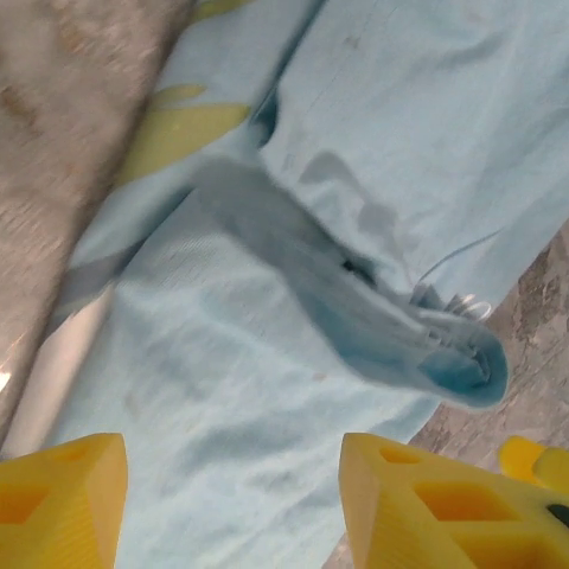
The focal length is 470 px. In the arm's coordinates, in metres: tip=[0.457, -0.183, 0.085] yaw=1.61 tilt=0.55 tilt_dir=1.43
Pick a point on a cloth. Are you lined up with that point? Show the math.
Cloth: at (347, 172)
Going straight down, the gripper lands at: (131, 320)
Error right in the image ~ 0.081 m
Error up in the image ~ 0.029 m
Image right, in the arm's axes = (cos(yaw), sin(yaw)) = (cos(1.61), sin(1.61)) = (-0.039, 0.999)
Image up, in the arm's axes = (-sin(yaw), cos(yaw)) = (-0.999, -0.039)
Move = error right * image right + error up * image up = 0.081 * (-0.039, 0.999) + 0.029 * (-0.999, -0.039) = (-0.032, 0.080) m
Goal = tip + move = (0.457, -0.183) + (-0.032, 0.080) = (0.425, -0.103) m
Distance to move = sqrt((-0.032)**2 + 0.080**2) = 0.086 m
Lined up (within 0.02 m)? 0.086 >= 0.02, so no
